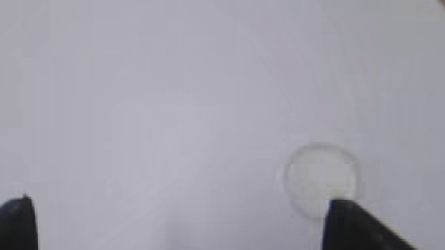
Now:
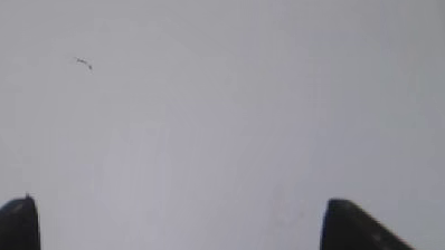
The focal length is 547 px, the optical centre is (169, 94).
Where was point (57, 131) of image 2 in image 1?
out of view
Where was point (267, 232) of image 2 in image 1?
out of view
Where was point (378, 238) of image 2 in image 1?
on the gripper
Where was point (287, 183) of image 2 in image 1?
out of view
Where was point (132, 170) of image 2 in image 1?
out of view
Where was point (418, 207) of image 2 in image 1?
out of view
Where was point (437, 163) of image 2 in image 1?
out of view
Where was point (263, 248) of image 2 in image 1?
out of view
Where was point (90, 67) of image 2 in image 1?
out of view
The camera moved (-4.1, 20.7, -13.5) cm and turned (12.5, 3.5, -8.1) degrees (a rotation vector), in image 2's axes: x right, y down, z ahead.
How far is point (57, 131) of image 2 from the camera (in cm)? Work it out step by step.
In image 1: out of view, so can't triangulate
Depth ≈ 34.3 cm
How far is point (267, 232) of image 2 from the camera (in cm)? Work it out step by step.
In image 1: out of view, so can't triangulate
Depth ≈ 31.2 cm
